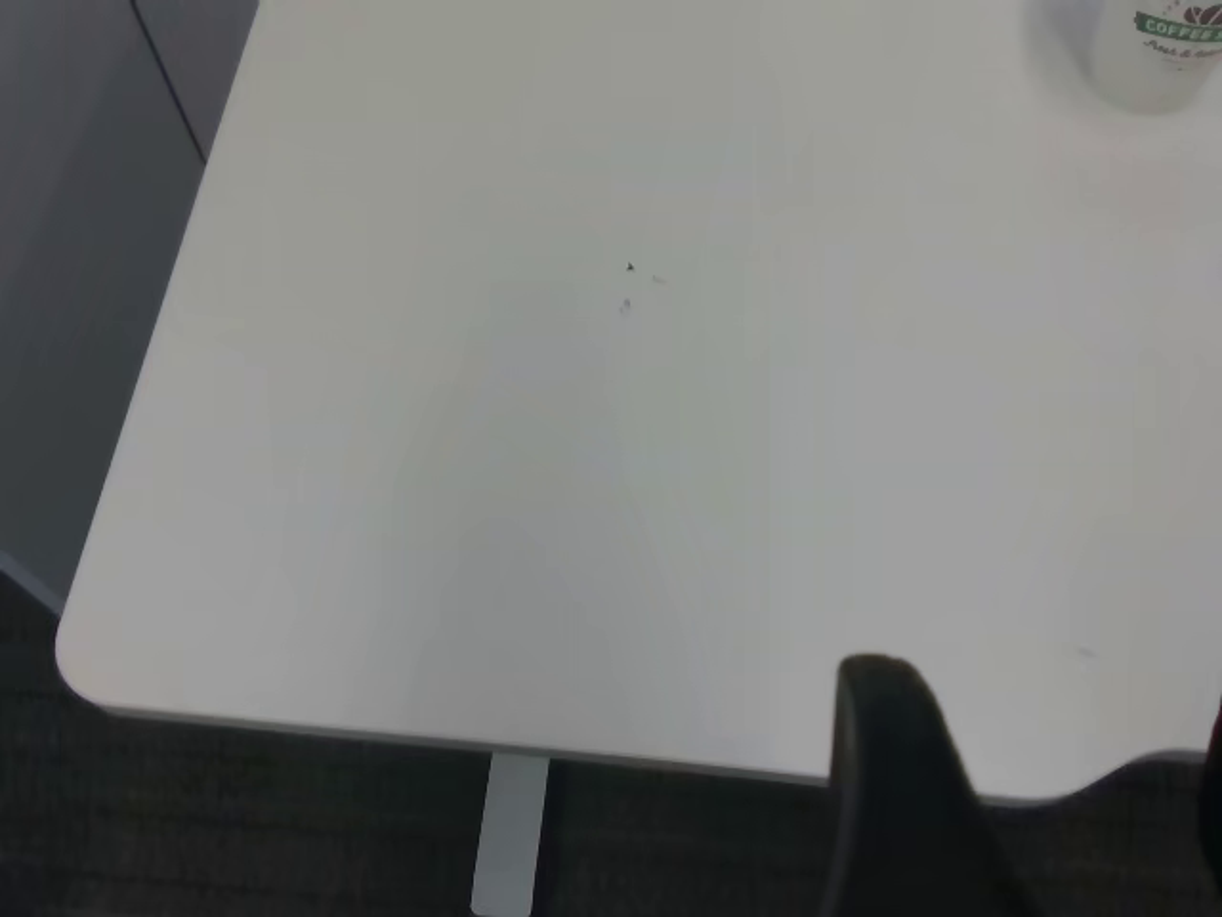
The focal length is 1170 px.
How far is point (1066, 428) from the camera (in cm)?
52.5
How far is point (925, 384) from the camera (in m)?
0.535
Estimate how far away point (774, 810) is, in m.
1.249
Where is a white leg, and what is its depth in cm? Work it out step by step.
Position in the image: (499, 877)
Opposite edges: (482, 833), (537, 840)
Span in pixels = sqrt((537 - 482)^2 + (840 - 833)^2) = 55 px
True span ≈ 5.8 cm
Distance = focal length * true span / span in pixels = 1170 * 5.8 / 55 = 123.4 cm
